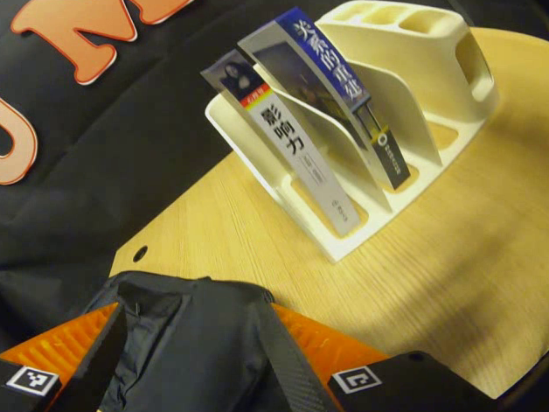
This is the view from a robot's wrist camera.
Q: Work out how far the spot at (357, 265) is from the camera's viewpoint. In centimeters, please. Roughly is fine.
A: 30 cm
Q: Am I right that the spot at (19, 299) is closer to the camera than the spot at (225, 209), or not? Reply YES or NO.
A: NO
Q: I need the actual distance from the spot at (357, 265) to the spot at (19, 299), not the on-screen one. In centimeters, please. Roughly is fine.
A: 117 cm
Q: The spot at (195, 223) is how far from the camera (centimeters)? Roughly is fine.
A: 59 cm
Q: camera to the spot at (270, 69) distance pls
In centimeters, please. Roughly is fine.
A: 33 cm
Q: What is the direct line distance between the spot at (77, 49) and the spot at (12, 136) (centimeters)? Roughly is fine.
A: 33 cm
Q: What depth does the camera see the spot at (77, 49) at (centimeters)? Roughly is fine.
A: 43 cm
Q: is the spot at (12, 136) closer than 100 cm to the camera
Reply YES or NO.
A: YES
